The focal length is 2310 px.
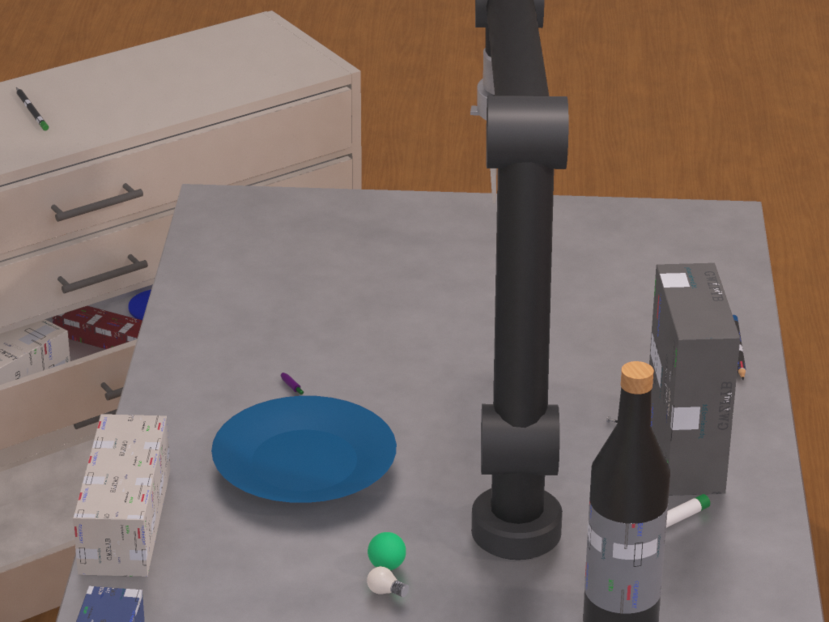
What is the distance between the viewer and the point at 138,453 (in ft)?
7.998

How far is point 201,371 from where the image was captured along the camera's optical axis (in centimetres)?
270.5

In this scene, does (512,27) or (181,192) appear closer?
(512,27)

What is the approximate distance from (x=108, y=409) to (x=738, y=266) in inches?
36.75

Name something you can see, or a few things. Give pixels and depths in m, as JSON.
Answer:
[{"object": "box", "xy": [122, 496], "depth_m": 2.373}]

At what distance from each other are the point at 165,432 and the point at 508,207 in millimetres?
476

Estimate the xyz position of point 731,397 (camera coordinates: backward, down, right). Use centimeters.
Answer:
(-243.9, 9.1, 33.4)

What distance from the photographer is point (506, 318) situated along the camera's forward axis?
2.318m

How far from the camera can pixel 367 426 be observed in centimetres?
258.6

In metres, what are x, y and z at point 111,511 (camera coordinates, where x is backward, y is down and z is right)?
(-2.351, 0.204, -0.308)

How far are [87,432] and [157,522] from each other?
1.000m

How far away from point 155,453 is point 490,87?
0.629 metres

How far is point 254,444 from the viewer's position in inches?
101.21

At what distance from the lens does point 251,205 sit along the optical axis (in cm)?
304.2

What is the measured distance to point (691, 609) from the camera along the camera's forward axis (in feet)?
7.676

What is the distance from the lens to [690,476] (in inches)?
98.06

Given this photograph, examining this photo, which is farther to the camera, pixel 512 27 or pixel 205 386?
pixel 205 386

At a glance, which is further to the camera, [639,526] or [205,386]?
[205,386]
